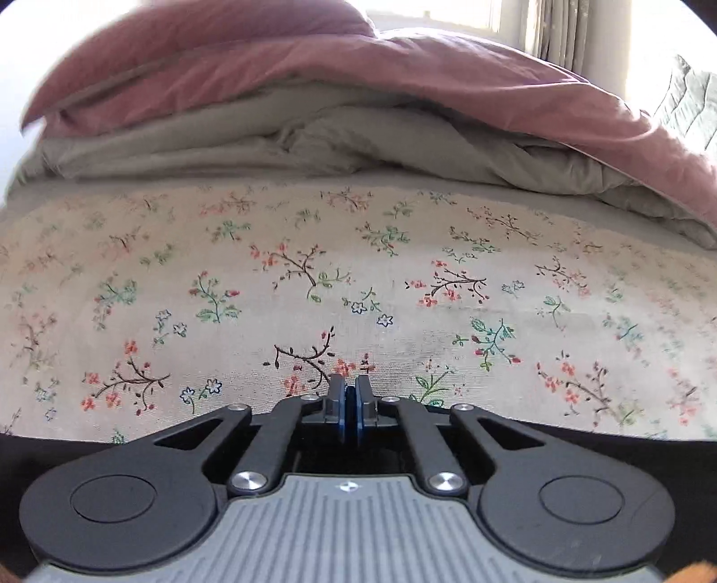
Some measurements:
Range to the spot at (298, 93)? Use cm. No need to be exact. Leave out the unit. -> 33
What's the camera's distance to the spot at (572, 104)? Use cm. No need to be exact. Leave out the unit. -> 31
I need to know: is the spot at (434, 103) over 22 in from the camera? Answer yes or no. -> No.
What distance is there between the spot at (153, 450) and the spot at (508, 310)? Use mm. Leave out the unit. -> 209
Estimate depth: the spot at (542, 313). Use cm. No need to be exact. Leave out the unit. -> 20
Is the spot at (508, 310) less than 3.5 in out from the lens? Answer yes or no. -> No.
